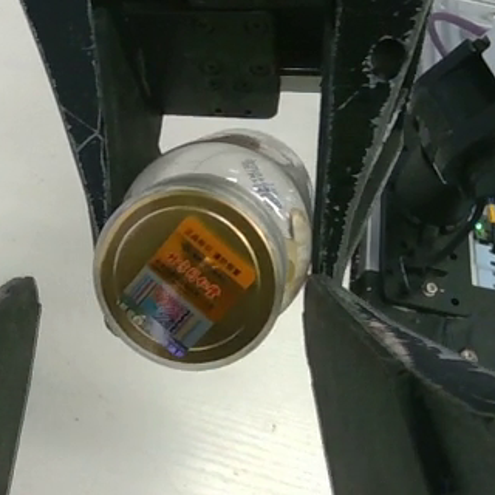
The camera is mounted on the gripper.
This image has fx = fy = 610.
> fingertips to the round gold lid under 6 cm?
Yes.
